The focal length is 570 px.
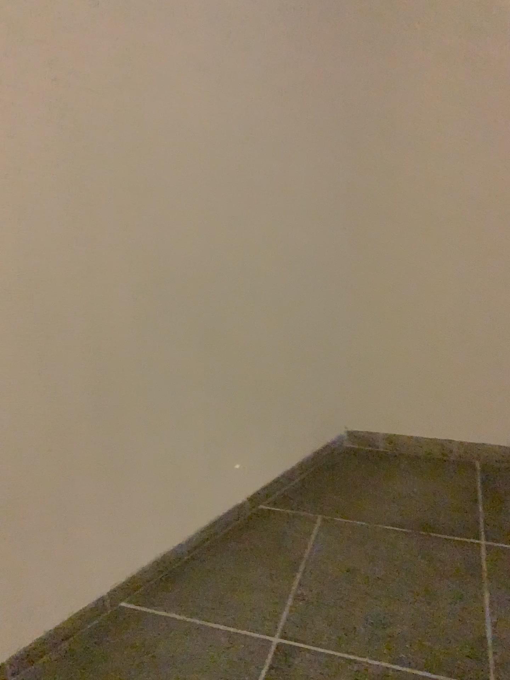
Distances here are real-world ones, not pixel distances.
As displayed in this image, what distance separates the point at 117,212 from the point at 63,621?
1.14 metres

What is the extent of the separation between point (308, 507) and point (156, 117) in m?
1.44

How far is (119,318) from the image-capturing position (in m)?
1.54

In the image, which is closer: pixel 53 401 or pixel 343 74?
pixel 53 401

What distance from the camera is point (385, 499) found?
2133mm

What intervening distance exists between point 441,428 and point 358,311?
63cm

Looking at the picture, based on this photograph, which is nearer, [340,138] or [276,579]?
[276,579]

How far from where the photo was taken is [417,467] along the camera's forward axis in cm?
233

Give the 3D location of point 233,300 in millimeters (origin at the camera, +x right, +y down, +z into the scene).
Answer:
(-67, -108, 1886)

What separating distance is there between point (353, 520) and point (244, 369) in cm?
66

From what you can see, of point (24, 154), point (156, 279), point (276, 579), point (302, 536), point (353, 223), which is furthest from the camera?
point (353, 223)

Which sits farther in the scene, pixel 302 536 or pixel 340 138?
pixel 340 138

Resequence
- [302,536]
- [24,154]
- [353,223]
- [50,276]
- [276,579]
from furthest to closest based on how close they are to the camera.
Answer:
[353,223]
[302,536]
[276,579]
[50,276]
[24,154]

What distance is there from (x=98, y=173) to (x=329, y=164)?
1065 millimetres

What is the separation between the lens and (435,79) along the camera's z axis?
206 centimetres

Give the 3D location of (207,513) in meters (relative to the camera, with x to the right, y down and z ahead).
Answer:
(-0.16, 0.63, 1.96)

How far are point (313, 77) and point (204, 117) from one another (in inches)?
23.3

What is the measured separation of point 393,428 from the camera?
2512 millimetres

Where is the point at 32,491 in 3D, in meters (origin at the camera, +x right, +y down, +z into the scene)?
(-0.56, 0.40, 1.42)

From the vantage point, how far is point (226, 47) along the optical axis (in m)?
1.67

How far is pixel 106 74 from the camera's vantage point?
4.55ft

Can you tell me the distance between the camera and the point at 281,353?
214cm

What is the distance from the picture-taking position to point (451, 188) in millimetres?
2148
